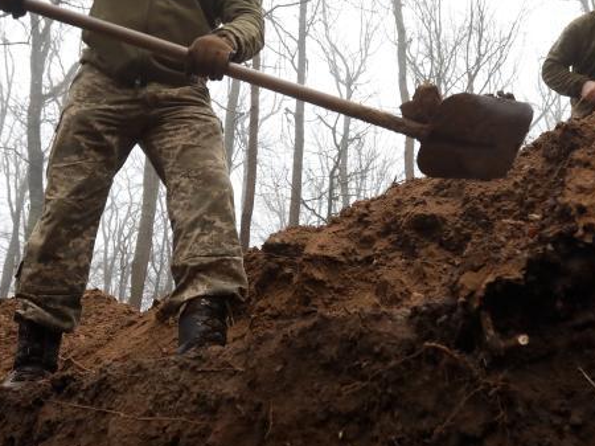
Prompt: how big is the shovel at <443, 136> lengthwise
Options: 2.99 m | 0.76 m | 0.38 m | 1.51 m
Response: 1.51 m

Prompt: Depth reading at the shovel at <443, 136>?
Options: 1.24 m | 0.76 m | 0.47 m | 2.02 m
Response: 2.02 m

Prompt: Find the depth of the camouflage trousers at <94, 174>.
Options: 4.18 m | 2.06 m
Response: 2.06 m

